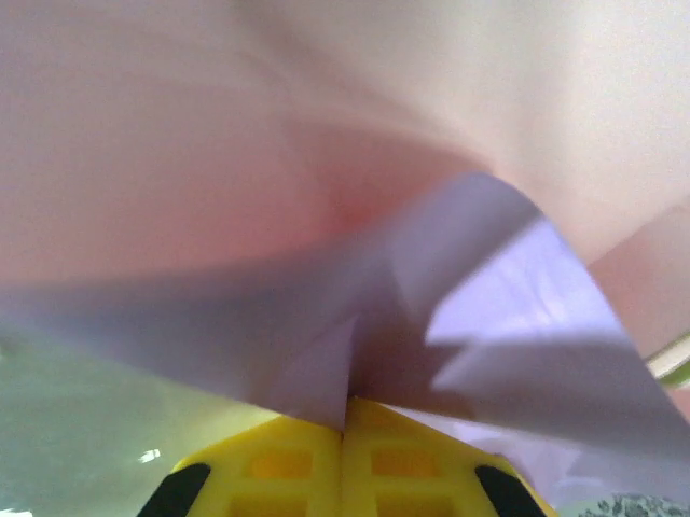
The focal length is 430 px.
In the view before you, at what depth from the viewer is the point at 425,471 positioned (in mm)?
69

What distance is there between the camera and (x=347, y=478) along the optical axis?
0.060 m

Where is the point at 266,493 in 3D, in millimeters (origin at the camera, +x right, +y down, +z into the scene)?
(-10, 32, 59)

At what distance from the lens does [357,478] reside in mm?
60

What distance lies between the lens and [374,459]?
6.9 centimetres

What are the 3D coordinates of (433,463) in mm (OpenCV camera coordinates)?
(15, 32, 67)

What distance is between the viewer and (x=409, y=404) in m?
0.104

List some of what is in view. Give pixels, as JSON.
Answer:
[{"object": "paper", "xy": [325, 215]}]

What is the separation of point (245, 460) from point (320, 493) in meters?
0.015

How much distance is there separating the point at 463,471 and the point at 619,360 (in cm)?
10.0

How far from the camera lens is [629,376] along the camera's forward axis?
134mm

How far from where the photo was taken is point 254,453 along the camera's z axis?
0.226 ft

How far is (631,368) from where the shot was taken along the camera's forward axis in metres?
0.134
